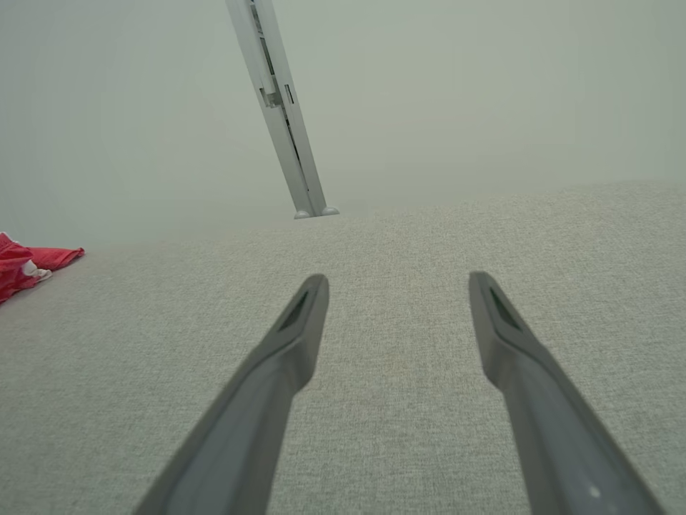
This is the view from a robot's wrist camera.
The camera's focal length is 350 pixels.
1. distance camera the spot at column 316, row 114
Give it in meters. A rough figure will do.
0.72 meters
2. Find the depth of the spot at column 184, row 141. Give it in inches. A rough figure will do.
31 inches
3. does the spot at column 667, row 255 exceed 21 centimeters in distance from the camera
yes
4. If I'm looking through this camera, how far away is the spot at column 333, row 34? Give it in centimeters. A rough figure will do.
64 centimeters
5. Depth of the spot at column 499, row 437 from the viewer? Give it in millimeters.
180 millimeters
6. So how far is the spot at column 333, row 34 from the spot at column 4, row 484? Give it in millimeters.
708 millimeters
